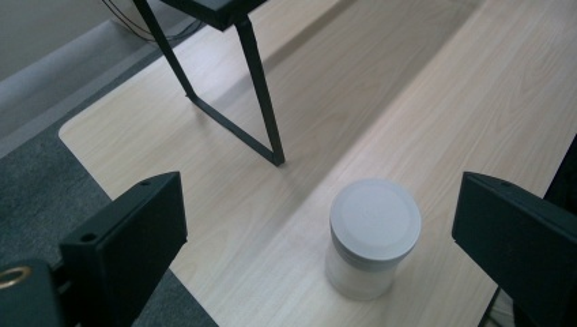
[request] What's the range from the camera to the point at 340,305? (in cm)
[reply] Approx. 34.2 cm
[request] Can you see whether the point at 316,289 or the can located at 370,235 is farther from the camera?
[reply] The point at 316,289
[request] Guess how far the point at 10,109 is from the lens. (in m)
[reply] Approx. 1.483 m
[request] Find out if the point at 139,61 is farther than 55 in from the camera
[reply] Yes
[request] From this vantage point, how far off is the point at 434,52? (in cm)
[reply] Approx. 55.9 cm
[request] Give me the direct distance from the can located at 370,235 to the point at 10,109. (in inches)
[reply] Approx. 76.7 in
